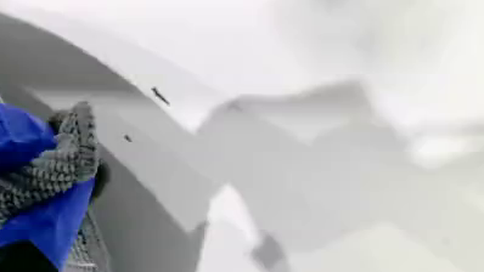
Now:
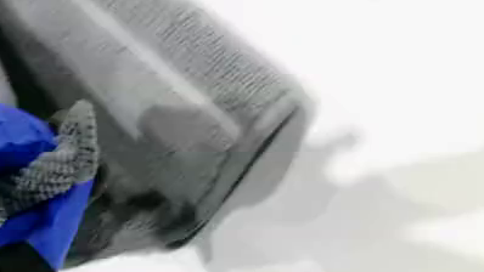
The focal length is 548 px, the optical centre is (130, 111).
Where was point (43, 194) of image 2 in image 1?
moved
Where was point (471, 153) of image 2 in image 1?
out of view
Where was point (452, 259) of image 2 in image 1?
out of view
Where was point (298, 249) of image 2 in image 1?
out of view
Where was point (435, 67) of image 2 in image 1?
out of view
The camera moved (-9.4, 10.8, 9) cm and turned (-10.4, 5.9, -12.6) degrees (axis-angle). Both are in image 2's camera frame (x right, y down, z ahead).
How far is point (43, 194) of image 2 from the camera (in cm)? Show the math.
Same point in image 1: it moved, so can't triangulate
Depth by eye ≈ 12.4 cm
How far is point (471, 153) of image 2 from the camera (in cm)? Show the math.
Same point in image 1: out of view, so can't triangulate
Depth by eye ≈ 15.2 cm
